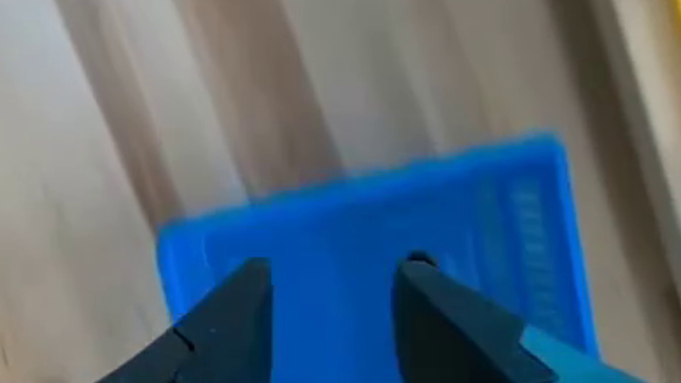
Prompt: Tell me how far into the scene point (456, 11) sits, measured from the camera. (in cm)
Response: 26.4

Prompt: What depth would a depth sensor at the camera report for point (615, 112) (cm)?
Response: 29.4

Prompt: how far away is point (2, 289) from the camera in this shot
(in cm)
Response: 21.3

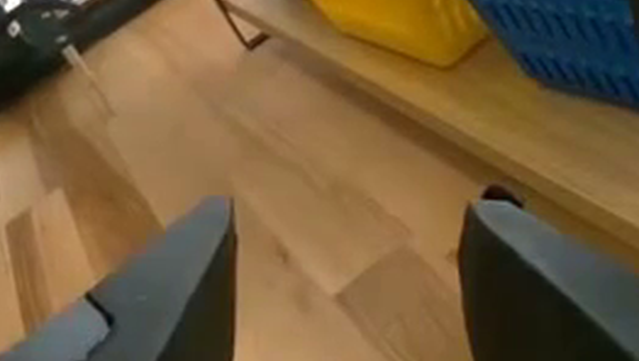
Prompt: Tell me how far into the scene point (113, 25) sits, measured from the camera. (in cm)
Response: 71.9

Prompt: What depth would a depth sensor at the camera report for point (535, 30) (cm)?
Response: 25.7

Prompt: how far away is point (491, 8) from the camera in this shot
(in cm)
Response: 26.1

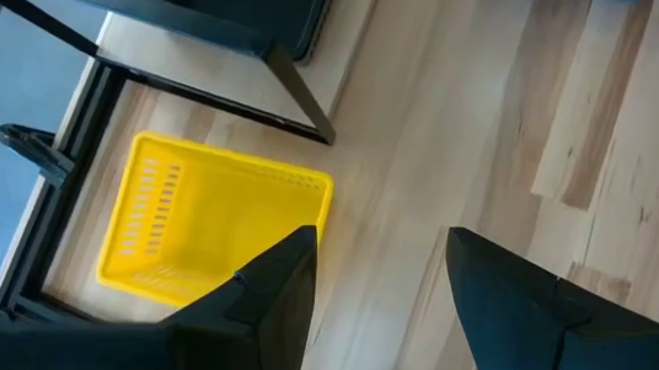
Prompt: Tell me how far into the scene point (434, 210) sits, measured from the camera. (in cm)
Response: 31.3

Prompt: What depth would a depth sensor at the camera report for point (619, 151) (cm)?
Response: 29.2

Prompt: how far away is point (450, 350) from the camera in this shot
(in cm)
Response: 30.2

